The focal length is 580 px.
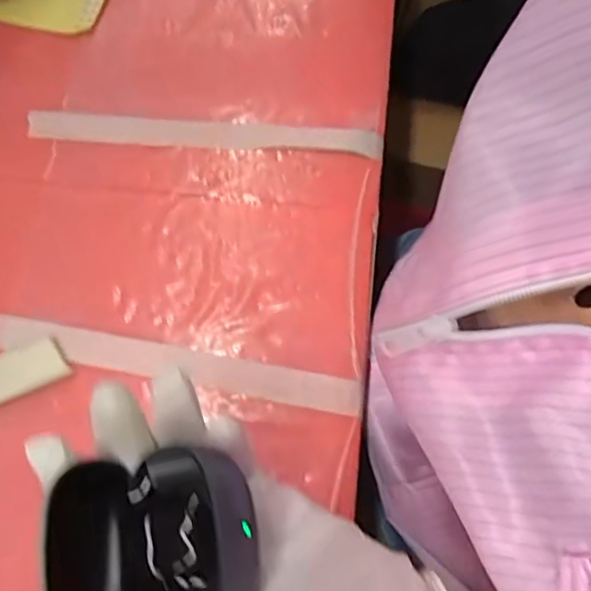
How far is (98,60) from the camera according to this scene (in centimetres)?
38.2

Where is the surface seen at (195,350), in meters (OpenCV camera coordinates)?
(-0.055, 0.031, 0.319)

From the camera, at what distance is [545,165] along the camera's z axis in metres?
0.211

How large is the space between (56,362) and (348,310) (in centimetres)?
16.2

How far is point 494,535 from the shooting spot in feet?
0.632

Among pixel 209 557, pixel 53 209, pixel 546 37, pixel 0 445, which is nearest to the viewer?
pixel 209 557

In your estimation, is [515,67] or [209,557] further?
[515,67]

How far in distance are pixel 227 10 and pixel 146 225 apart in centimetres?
16.9

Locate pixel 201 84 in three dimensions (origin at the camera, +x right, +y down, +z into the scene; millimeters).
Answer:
(-61, -136, 382)

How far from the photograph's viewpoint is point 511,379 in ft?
0.688

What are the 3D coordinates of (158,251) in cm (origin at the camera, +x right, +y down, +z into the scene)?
(-8.0, -2.5, 33.9)

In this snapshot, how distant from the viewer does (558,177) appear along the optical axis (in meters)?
0.208

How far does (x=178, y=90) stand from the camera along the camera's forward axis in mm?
380

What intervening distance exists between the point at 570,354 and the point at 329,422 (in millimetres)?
146

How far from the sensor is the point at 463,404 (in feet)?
0.714

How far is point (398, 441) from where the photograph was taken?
331mm

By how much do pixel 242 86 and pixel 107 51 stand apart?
91 mm

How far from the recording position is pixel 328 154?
0.364 m

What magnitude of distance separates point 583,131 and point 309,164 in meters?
0.182

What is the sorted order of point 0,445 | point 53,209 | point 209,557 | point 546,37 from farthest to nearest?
1. point 53,209
2. point 0,445
3. point 546,37
4. point 209,557

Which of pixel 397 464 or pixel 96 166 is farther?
pixel 96 166

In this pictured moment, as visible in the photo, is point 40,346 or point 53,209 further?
point 53,209

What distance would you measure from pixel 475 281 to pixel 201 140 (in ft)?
0.717
